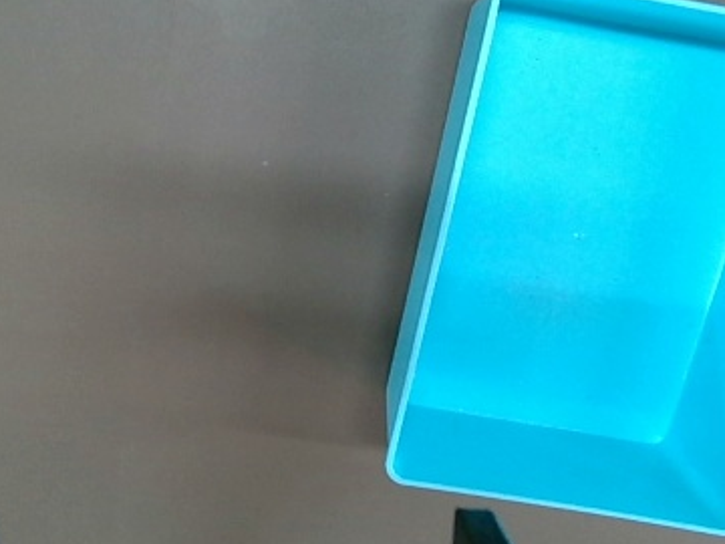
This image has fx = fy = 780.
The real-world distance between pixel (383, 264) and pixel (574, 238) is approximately 13.8 cm.
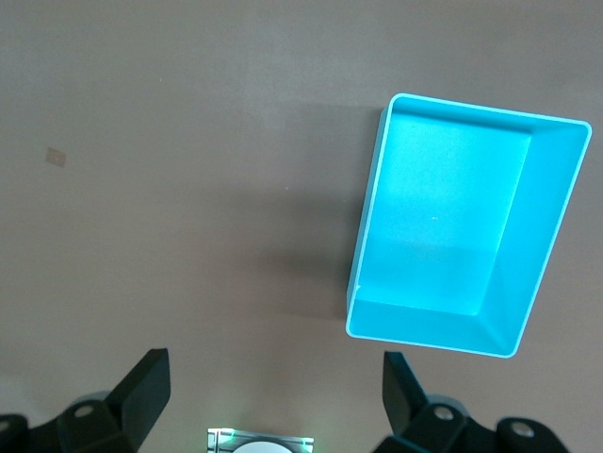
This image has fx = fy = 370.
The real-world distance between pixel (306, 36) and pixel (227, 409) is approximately 62.5 cm.
